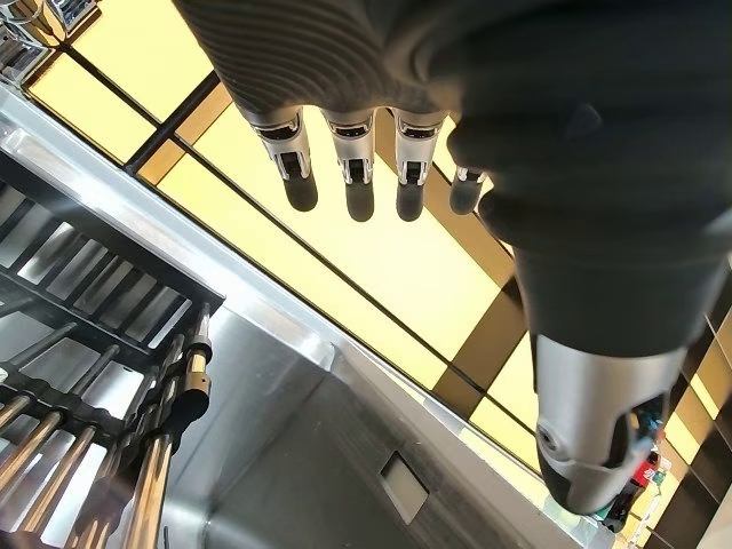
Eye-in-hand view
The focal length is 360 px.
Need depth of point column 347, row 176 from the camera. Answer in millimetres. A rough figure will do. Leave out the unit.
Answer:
163
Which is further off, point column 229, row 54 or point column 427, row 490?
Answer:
point column 427, row 490
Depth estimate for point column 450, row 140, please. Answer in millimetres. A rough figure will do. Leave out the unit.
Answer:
52
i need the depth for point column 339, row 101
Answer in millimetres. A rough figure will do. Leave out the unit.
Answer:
65
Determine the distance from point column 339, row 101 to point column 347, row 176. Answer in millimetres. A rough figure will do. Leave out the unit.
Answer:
99
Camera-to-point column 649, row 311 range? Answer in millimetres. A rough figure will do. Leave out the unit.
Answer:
48
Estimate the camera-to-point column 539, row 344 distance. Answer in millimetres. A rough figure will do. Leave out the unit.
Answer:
62
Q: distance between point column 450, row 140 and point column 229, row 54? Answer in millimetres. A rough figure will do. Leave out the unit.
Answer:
41
